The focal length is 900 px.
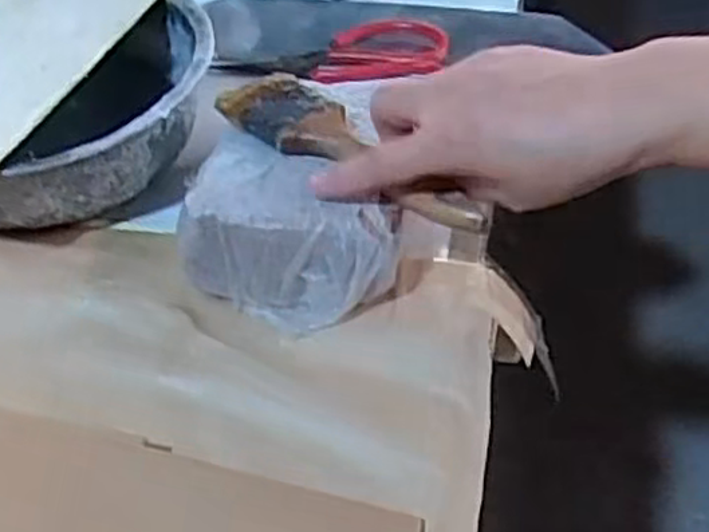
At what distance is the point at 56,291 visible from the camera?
0.494 meters

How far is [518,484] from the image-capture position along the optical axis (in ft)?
3.915

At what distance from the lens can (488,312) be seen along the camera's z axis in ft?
1.536

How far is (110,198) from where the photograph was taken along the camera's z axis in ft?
1.721

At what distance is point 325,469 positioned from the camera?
1.359 feet

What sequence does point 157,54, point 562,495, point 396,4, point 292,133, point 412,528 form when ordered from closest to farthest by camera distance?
1. point 412,528
2. point 292,133
3. point 157,54
4. point 396,4
5. point 562,495

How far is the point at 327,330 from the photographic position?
1.533ft

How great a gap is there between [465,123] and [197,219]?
0.491 feet

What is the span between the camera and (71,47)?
55.0 cm

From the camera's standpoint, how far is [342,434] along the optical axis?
42.6 centimetres

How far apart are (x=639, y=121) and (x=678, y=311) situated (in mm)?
1050

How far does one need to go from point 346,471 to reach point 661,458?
2.982 feet

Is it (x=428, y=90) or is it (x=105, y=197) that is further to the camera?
(x=105, y=197)

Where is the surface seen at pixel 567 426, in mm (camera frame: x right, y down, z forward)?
(285, 217, 1240)

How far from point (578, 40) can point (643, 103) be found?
0.320 metres

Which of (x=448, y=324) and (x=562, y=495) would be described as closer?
(x=448, y=324)

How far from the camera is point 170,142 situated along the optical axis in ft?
1.783

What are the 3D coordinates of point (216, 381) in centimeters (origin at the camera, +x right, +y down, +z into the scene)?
(-7.0, 5.8, 44.6)

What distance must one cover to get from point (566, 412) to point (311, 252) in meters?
0.902

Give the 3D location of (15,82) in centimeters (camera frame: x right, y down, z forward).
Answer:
(-20.3, -11.0, 52.1)

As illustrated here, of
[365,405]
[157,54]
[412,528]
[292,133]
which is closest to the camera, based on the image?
[412,528]

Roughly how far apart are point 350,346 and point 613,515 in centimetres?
81.7

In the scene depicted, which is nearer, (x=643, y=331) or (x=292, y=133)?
(x=292, y=133)
